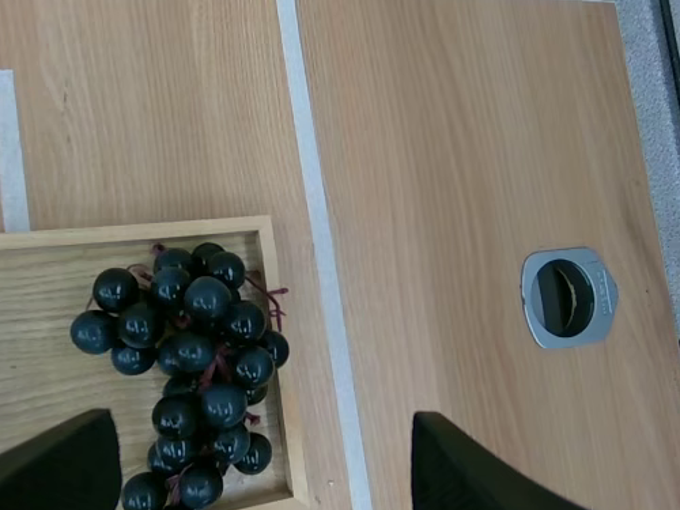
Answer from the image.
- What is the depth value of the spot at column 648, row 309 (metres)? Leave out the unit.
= 0.396
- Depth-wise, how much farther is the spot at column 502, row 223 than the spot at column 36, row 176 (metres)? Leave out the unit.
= 0.090
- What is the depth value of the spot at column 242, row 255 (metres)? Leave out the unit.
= 0.297
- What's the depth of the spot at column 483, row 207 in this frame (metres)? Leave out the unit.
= 0.363
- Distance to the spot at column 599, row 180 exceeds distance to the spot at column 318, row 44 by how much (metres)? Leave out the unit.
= 0.057
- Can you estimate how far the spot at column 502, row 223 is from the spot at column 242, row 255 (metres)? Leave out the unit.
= 0.181
